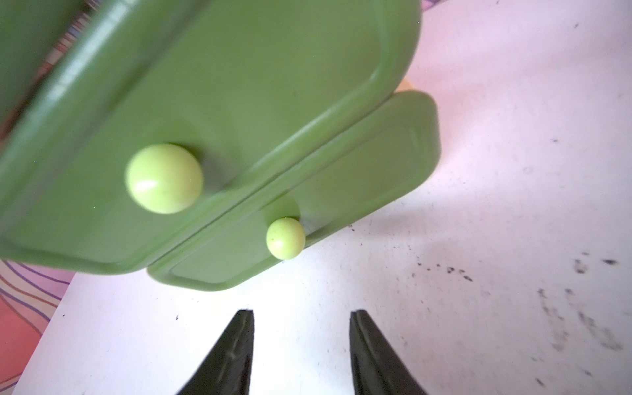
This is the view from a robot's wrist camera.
Is the bottom drawer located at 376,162 on the gripper's line, within 2.5 cm?
=> no
Is the round knob located at 163,173 on the gripper's line, within 3 cm?
=> no
What's the approach distance from the fingertips to the bottom drawer? Answer in a sentence.
=> Only counting the approach direction, the bottom drawer is forward of the fingertip plane by 4.5 cm.
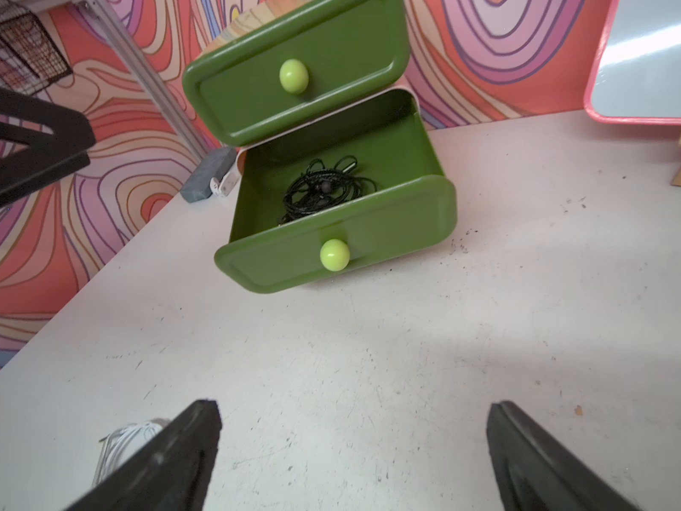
Is the drawer knob located at 333,251 on the gripper's line, within 1 cm?
=> no
What's the approach distance from the fingertips to the drawer knob located at 333,251? Answer in a sentence.
=> Only counting the approach direction, the drawer knob located at 333,251 is forward of the fingertip plane by 14.6 cm.
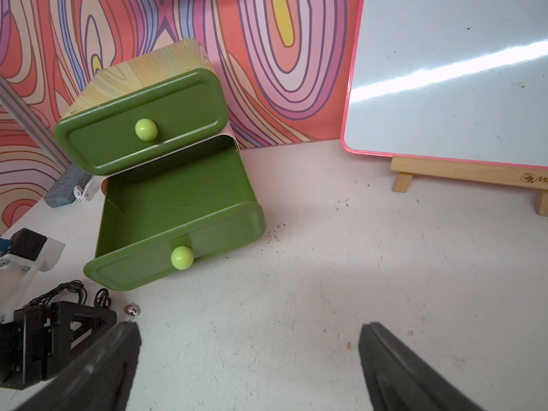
Is the green top drawer located at 183,103 on the gripper's line, within 5 cm?
=> no
What's the approach distance from the fingertips to the green top drawer located at 183,103? Answer in a sentence.
=> Only counting the approach direction, the green top drawer located at 183,103 is forward of the fingertip plane by 24.2 cm.
